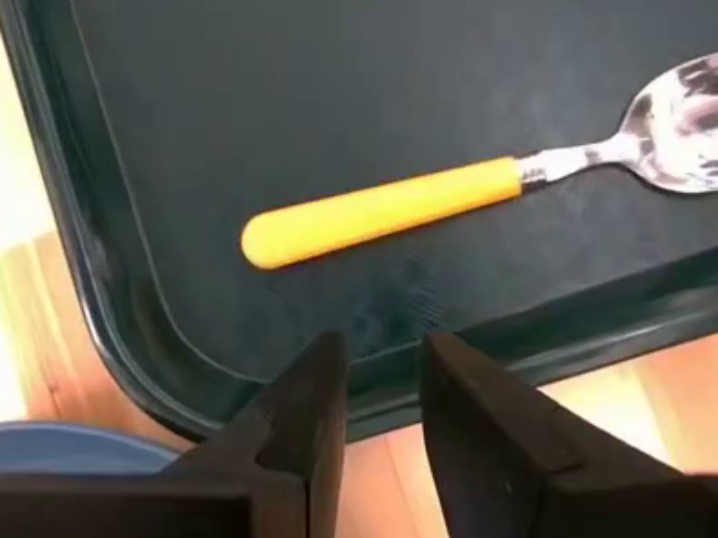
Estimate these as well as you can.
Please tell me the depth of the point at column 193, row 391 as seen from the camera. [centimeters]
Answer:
roughly 20.7 centimeters
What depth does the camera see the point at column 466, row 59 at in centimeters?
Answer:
roughly 20.4 centimeters
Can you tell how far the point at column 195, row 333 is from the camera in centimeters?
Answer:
roughly 21.7 centimeters
